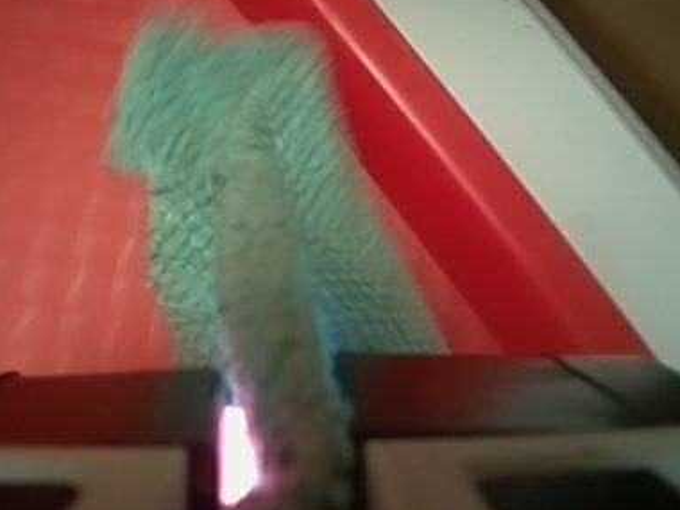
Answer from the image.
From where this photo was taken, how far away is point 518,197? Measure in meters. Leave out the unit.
0.114

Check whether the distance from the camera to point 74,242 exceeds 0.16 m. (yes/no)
no

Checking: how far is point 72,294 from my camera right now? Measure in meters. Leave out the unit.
0.111

